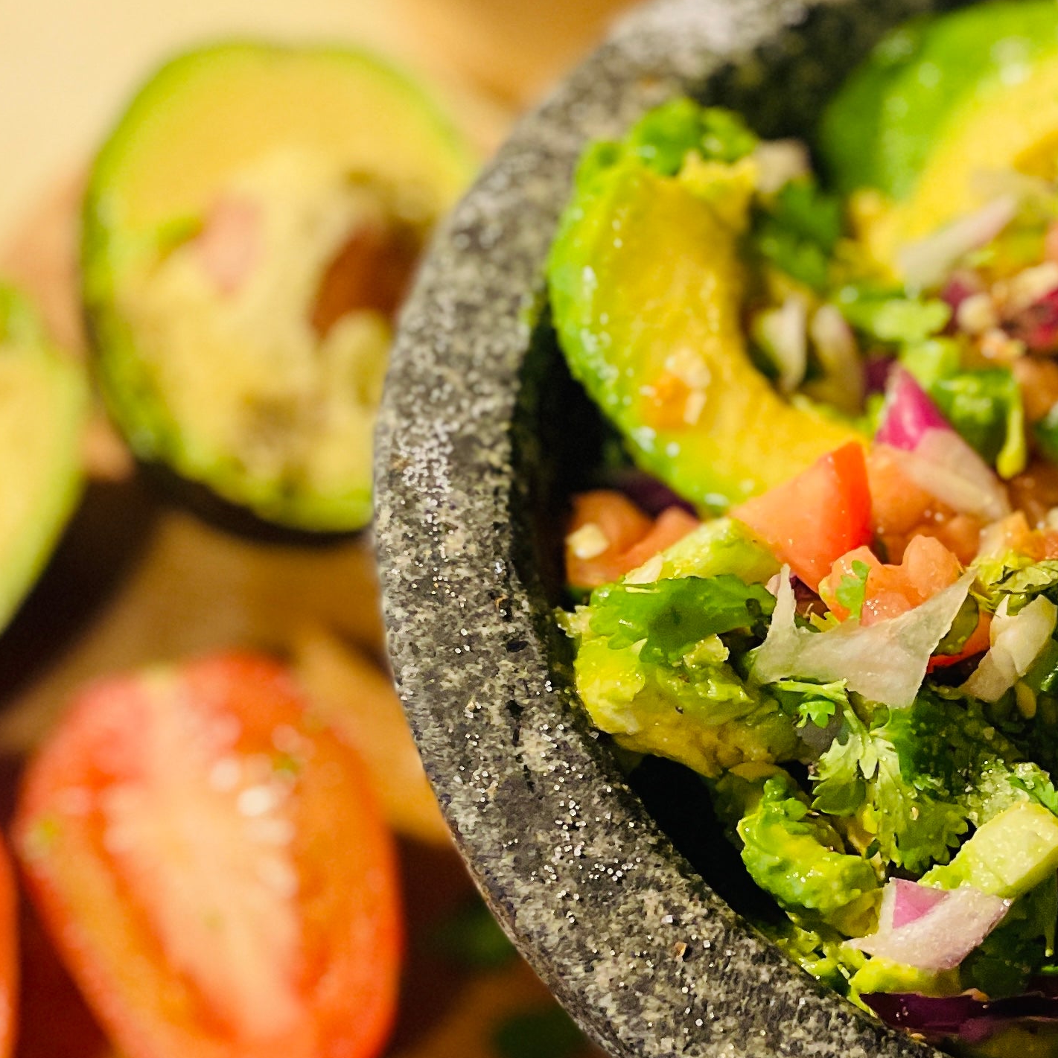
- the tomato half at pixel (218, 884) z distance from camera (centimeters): 40.8
